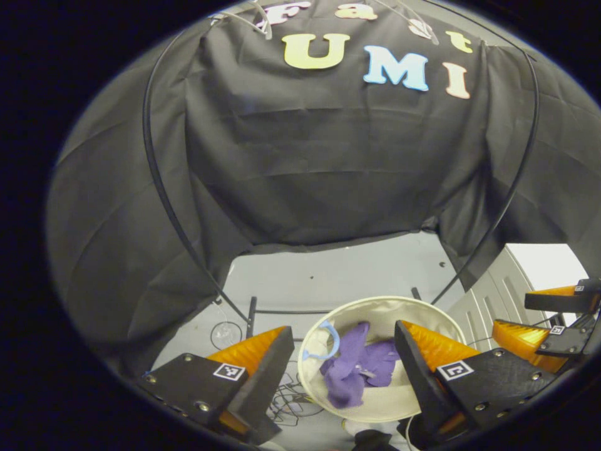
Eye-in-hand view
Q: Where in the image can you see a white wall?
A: Can't see any white wall.
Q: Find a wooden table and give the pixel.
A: Wooden table not found.
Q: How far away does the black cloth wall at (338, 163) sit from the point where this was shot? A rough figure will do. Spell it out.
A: Ninety-one centimetres.
